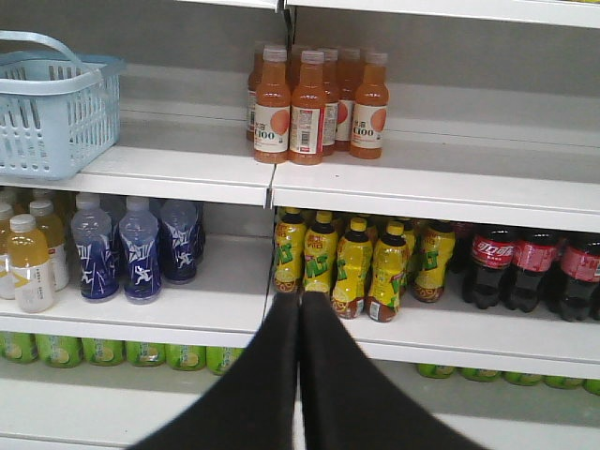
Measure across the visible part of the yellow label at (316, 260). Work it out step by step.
Physical size ~ 5.7 cm
Edge pixels: (304, 260), (333, 262)
Size in the image = sqrt((333 - 304)**2 + (262 - 260)**2) = 29 px
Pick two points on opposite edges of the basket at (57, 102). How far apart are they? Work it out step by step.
Physical size ~ 19.6 cm
Edge pixels: (52, 179), (62, 44)
Size in the image = sqrt((62 - 52)**2 + (179 - 44)**2) = 135 px
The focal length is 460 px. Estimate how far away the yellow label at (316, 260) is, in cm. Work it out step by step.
Depth = focal length * physical size / size in the image = 460 * 5.7 / 29 = 90.4 cm
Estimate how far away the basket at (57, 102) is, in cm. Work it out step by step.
Depth = focal length * physical size / size in the image = 460 * 19.6 / 135 = 66.8 cm
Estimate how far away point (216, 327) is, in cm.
87.9
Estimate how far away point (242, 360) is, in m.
0.08
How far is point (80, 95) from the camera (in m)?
0.70
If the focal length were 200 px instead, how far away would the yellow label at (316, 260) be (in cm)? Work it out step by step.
Depth = focal length * physical size / size in the image = 200 * 5.7 / 29 = 39.3 cm
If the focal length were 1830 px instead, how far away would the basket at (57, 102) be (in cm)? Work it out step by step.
Depth = focal length * physical size / size in the image = 1830 * 19.6 / 135 = 265.7 cm
